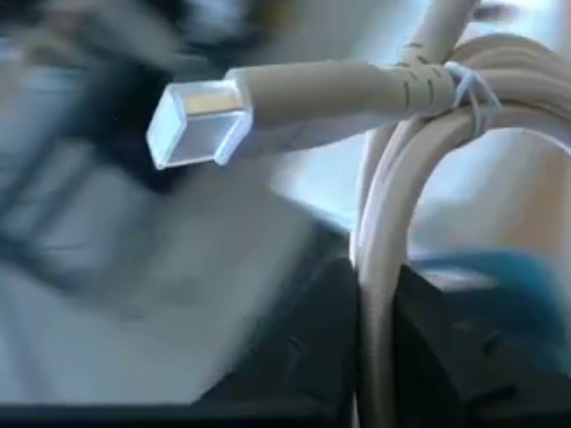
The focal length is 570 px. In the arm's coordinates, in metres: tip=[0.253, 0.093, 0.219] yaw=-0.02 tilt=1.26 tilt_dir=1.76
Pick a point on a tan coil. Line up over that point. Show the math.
Tan coil: at (376, 313)
Where the gripper would land: below the image
Error right in the image ≈ 0.005 m
Error up in the image ≈ -0.014 m (measured parallel to the ground, though from here the point appears above the landing spot)
Image right, in the arm's axes = (cos(yaw), sin(yaw)) = (cos(-0.02), sin(-0.02)) = (1.000, -0.020)
Image up, in the arm's axes = (-sin(yaw), cos(yaw)) = (0.020, 1.000)
Move = error right × image right + error up × image up = 0.005 × (1.000, -0.020) + (-0.014) × (0.020, 1.000) = (0.005, -0.014) m
New position = tip + move = (0.253, 0.093) + (0.005, -0.014) = (0.258, 0.079) m
Length of the move = √(0.005² + (-0.014)²) = 0.015 m
Lined up to begin with (within 0.02 m)? 0.015 < 0.02, so yes
